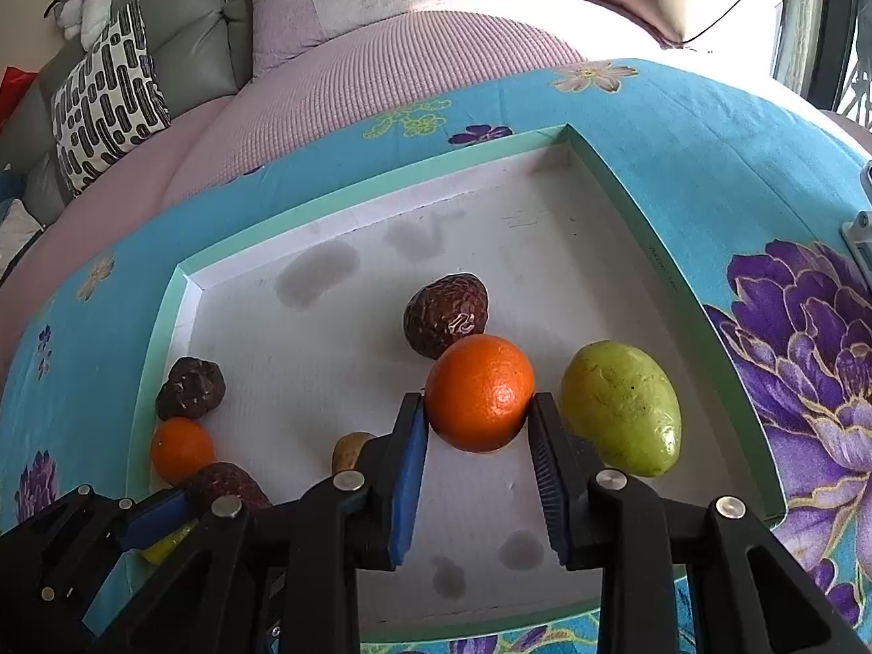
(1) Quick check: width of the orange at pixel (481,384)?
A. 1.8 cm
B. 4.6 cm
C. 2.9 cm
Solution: C
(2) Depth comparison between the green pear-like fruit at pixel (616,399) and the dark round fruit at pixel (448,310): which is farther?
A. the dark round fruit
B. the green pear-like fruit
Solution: A
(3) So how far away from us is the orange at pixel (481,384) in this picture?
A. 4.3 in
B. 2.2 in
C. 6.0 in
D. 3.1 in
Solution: A
